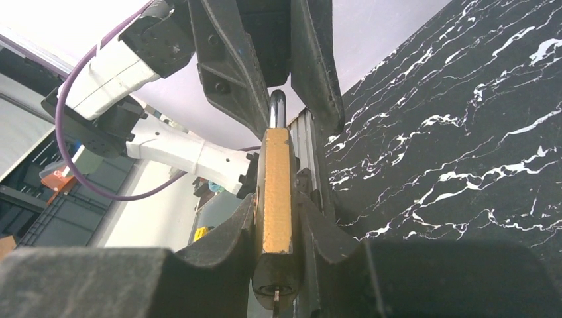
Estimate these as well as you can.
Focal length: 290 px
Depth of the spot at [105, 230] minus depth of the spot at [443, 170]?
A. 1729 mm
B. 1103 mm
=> A
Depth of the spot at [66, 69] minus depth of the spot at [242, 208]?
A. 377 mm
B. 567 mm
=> B
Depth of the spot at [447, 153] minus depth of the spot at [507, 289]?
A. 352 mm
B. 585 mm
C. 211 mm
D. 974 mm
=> A
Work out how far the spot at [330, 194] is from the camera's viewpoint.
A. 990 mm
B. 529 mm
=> B
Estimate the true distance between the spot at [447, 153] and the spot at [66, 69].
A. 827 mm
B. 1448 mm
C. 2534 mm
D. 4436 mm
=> A
